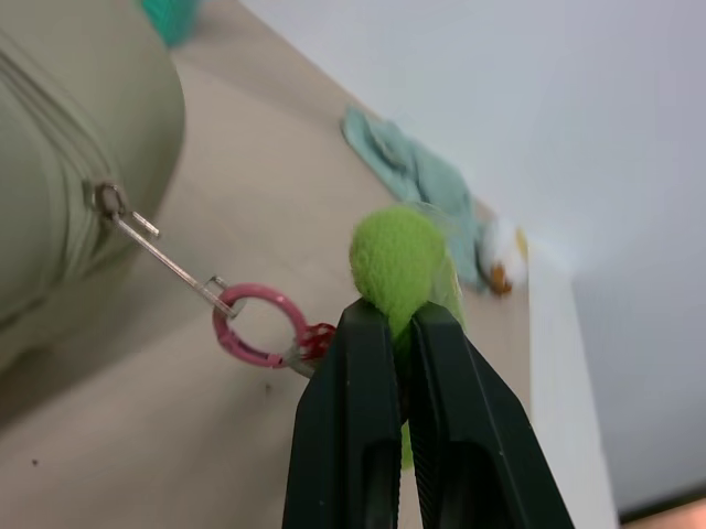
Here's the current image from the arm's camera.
the green plush keychain further than 10cm from cam
Yes or no? If something is missing from the image, reply "unknown". Answer: no
which of the spot at pixel (x=178, y=438) and the spot at pixel (x=18, y=94) does the camera see from farther away Answer: the spot at pixel (x=178, y=438)
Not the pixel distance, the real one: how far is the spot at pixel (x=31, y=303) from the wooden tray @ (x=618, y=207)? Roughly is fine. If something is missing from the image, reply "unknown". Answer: unknown
